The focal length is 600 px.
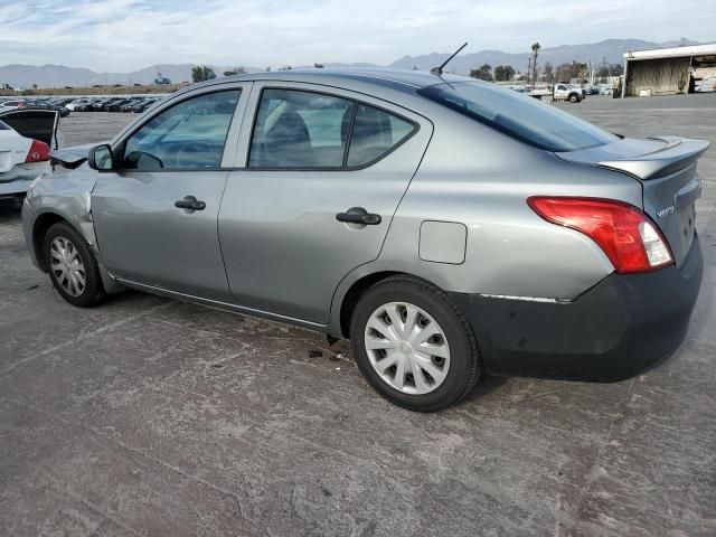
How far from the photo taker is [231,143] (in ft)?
11.1

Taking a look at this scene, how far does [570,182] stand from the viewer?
7.88ft

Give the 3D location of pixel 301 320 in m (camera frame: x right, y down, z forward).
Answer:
(-0.31, 0.28, 3.28)

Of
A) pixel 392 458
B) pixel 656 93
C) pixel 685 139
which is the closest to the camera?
pixel 392 458

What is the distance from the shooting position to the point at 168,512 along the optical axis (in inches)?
91.4

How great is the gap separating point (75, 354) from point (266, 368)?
127cm

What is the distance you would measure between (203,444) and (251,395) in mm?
473

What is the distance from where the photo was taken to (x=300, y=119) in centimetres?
320

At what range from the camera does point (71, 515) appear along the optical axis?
91.6 inches

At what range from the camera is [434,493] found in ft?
7.83

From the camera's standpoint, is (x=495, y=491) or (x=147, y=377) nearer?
(x=495, y=491)

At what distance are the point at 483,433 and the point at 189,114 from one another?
97.2 inches

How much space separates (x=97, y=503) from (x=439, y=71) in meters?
2.88

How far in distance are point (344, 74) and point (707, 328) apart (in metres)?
2.76

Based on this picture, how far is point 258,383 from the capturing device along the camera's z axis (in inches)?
131

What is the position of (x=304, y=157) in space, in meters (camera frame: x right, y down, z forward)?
(-0.28, -0.58, 3.14)

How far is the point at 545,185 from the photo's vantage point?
7.97ft

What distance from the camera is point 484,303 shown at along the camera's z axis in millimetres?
2568

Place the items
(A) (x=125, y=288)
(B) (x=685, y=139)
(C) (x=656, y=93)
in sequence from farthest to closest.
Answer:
(C) (x=656, y=93), (A) (x=125, y=288), (B) (x=685, y=139)

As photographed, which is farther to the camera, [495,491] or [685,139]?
[685,139]

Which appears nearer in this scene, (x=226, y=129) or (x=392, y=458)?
(x=392, y=458)

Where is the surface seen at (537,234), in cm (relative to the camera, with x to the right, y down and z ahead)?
(71, -14, 240)

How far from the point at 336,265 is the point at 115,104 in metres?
66.4
